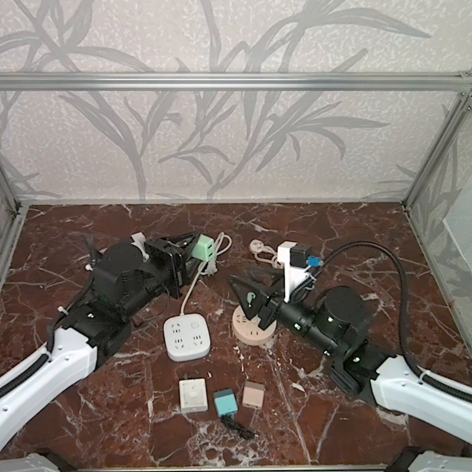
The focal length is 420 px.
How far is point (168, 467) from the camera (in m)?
0.79
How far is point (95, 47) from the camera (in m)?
0.93
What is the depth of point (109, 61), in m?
0.95
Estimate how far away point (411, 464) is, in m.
0.65
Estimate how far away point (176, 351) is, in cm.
91.5
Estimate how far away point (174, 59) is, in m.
0.95
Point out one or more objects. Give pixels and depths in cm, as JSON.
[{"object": "white square power strip", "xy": [187, 336], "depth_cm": 93.5}, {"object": "pink plug adapter", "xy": [253, 395], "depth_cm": 85.7}, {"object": "teal plug adapter black cord", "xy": [225, 400], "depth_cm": 85.4}, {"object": "white square plug adapter", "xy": [193, 394], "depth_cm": 85.3}]
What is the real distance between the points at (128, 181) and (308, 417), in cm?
77.9
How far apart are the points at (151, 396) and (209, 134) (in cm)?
66.9
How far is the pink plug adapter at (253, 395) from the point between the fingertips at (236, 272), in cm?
29.1
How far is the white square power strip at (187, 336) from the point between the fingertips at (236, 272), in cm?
26.5
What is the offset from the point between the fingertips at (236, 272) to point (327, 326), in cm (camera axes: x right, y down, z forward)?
11.7, 6.7, -13.8
